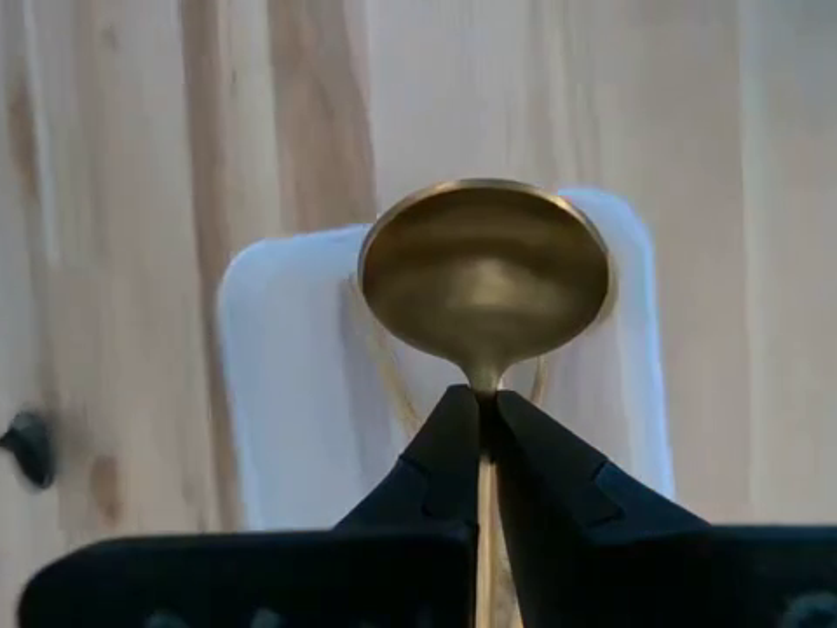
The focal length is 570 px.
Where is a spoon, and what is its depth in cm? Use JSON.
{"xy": [483, 269], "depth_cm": 10.4}
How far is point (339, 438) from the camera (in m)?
0.242
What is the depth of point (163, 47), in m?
0.249
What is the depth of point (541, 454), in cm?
7.6
